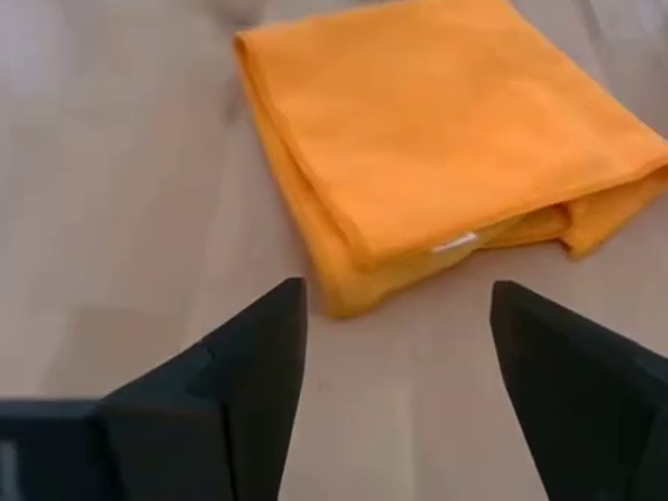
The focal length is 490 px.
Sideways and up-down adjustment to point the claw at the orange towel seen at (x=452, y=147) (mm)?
Relative to where the gripper currently aims, the orange towel seen at (x=452, y=147) lies 40 millimetres to the right and 7 millimetres up.
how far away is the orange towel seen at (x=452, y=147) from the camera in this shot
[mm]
The orange towel seen at (x=452, y=147) appears at a camera distance of 251 millimetres.
